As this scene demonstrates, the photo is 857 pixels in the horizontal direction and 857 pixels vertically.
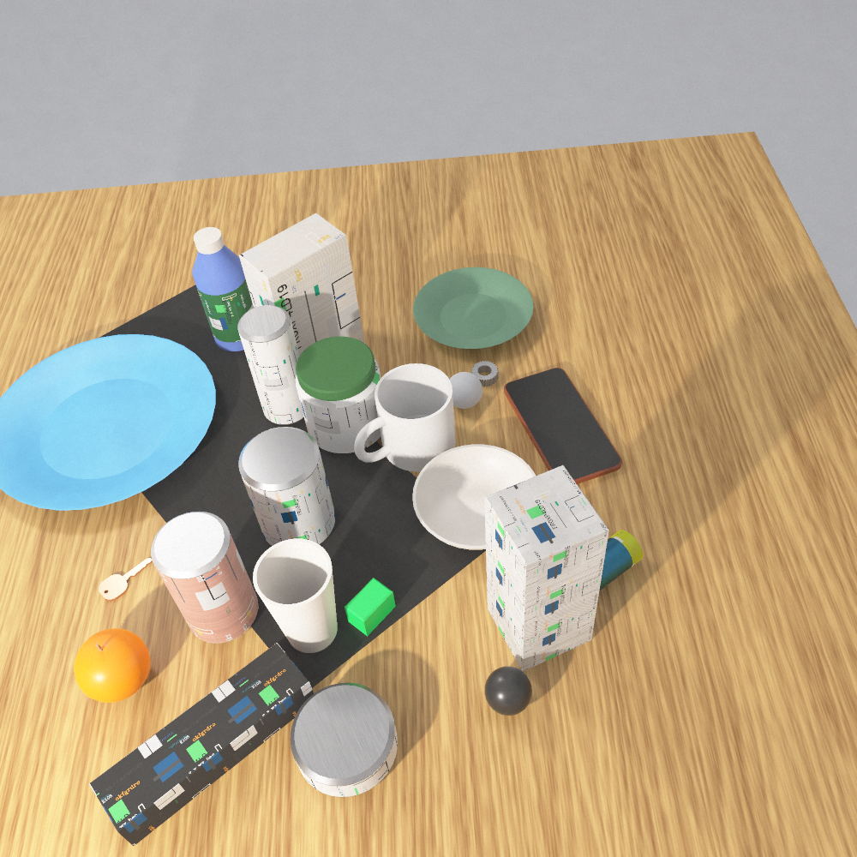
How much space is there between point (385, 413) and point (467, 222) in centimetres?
41.9

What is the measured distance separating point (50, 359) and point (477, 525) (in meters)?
0.541

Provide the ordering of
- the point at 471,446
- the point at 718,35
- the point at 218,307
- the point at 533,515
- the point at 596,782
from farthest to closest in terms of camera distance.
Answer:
1. the point at 718,35
2. the point at 218,307
3. the point at 471,446
4. the point at 596,782
5. the point at 533,515

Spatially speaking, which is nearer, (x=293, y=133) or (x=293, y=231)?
(x=293, y=231)

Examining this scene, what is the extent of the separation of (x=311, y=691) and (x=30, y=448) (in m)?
0.445

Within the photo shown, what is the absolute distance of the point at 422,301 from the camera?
42.40 inches

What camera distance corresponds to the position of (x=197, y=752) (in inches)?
28.21

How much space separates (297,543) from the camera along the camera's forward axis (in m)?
0.767

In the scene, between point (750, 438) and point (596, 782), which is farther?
point (750, 438)

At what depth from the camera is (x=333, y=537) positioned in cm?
88.7

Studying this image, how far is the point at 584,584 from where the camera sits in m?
0.714

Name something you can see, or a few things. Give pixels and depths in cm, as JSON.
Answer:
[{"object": "box", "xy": [543, 566], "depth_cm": 66.2}, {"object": "can", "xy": [272, 362], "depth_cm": 90.7}]

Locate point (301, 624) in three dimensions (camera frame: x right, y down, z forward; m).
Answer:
(-0.107, 0.164, 0.755)

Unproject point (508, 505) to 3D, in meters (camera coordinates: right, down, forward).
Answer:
(0.061, 0.058, 0.684)

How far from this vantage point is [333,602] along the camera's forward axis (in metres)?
0.778

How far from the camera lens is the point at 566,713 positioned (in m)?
0.759

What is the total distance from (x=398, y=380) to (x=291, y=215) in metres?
0.415

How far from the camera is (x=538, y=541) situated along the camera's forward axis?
0.662m
